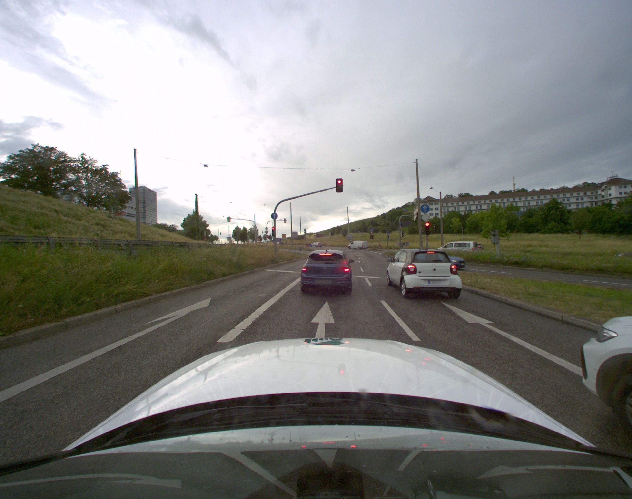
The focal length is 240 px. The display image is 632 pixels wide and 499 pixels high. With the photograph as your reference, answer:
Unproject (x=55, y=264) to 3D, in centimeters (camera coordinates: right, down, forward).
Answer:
(-668, 41, 596)

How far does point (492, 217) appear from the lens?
39.0 meters

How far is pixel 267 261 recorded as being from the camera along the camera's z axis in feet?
58.5

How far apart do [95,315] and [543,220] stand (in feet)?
330

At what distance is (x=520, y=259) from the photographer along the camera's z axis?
18141 millimetres

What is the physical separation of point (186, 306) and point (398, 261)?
6.65 m

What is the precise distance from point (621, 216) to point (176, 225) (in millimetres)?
110190

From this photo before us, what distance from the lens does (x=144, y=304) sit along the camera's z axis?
252 inches

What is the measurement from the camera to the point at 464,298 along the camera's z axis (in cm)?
698

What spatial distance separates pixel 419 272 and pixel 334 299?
2.68 metres

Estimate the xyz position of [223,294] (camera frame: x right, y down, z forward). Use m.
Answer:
(-3.19, 1.51, 7.80)

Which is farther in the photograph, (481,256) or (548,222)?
(548,222)

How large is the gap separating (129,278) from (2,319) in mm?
2883

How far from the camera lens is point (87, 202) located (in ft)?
128

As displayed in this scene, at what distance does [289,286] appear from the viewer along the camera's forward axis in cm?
918

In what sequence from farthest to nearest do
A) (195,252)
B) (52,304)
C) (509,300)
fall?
(195,252), (509,300), (52,304)

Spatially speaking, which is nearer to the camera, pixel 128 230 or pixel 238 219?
pixel 128 230

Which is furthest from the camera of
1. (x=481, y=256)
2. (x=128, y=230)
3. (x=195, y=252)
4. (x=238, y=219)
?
(x=238, y=219)

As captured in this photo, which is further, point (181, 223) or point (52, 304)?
point (181, 223)

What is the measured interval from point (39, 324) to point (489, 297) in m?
10.7

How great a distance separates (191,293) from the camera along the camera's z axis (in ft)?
25.6

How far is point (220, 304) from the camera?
6.32 meters

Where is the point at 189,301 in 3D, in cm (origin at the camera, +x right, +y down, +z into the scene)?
(-380, 152, 687)
